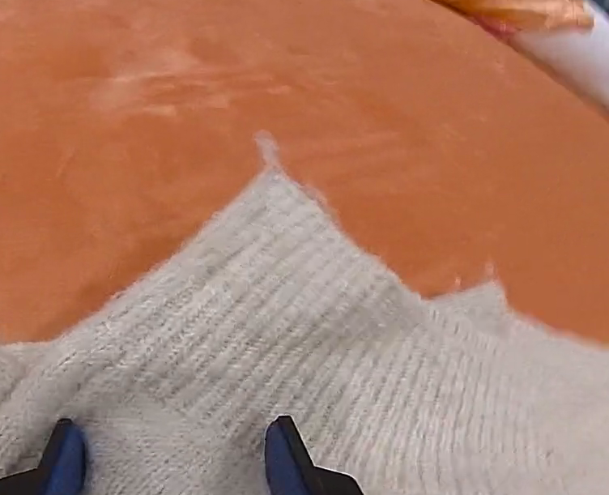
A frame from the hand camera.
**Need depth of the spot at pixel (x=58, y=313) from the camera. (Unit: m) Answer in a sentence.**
The spot at pixel (x=58, y=313) sits about 0.14 m away.

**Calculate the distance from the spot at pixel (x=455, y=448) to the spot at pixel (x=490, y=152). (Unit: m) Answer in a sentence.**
The distance is about 0.28 m.

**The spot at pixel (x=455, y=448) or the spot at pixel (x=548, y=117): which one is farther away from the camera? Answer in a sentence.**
The spot at pixel (x=548, y=117) is the farther one.

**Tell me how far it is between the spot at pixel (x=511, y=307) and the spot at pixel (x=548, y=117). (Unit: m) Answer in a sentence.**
It comes to 0.40 m.

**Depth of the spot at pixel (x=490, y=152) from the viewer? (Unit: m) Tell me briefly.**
Depth: 0.37 m.

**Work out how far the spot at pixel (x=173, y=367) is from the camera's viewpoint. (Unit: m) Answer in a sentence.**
The depth is 0.12 m.

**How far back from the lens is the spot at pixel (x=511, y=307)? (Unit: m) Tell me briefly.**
Approximately 0.25 m.

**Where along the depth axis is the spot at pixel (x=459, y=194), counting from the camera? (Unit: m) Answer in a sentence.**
I'd say 0.30 m.

